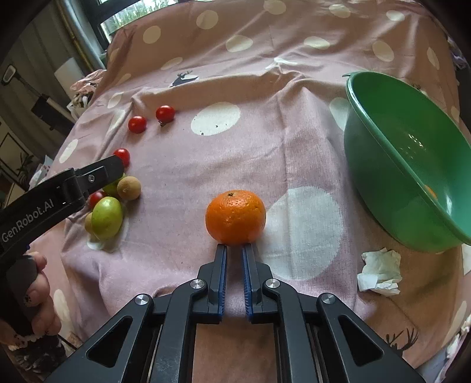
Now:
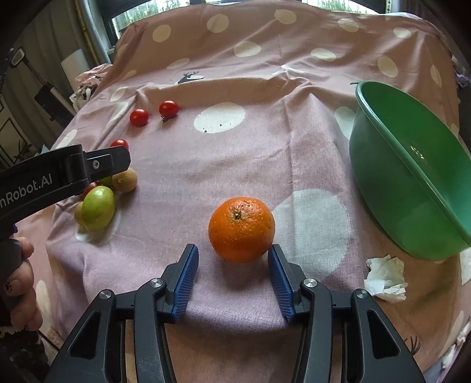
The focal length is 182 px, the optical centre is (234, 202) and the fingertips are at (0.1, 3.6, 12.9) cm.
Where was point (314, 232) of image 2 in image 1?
[308, 229]
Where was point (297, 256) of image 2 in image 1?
[292, 252]
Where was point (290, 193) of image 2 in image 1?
[285, 191]
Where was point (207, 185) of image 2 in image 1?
[206, 188]
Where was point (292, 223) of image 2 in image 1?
[287, 220]
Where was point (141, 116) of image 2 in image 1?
[139, 123]
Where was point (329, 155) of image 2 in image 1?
[322, 152]
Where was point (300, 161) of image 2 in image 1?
[294, 158]
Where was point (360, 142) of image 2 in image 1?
[353, 135]
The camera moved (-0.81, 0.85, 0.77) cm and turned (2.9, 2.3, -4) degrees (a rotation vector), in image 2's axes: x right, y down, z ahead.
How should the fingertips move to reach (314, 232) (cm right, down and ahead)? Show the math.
In image 1: (308, 229)
Lens distortion: too large to triangulate
Depth by eye ~ 11.0 cm
Right of the camera ~ 5.2 cm
Down from the camera ~ 2.0 cm
From the fingertips = (right, down, depth) - fingertips = (5.2, 2.0, 11.0) - (0.1, 3.6, 12.9) = (5.1, -1.6, -1.9) cm
If I closed now, would that point be between the fingertips? no
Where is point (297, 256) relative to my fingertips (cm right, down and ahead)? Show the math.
In image 1: (292, 252)
Lens distortion: small
With the camera's turn undone = (292, 252) rotated by (-2.9, -2.3, 4) degrees = (281, 265)
Disparity in x = 281 - 297 = -16 px
Pixels from centre = 281 - 234 = 47 px
Depth = (focal length * move right - pixels from centre * move ahead) / disparity = (182 * (-0.81) - 47 * 0.77) / (-16) = (-147.42 - 36.19) / (-16) = -183.61 / (-16) = 11.5 cm
Right of the camera ~ 4.2 cm
Down from the camera ~ 3.7 cm
From the fingertips = (right, down, depth) - fingertips = (4.2, 3.7, 11.5) - (0.1, 3.6, 12.9) = (4.1, 0.1, -1.4) cm
If I closed now, would that point be between the fingertips? maybe
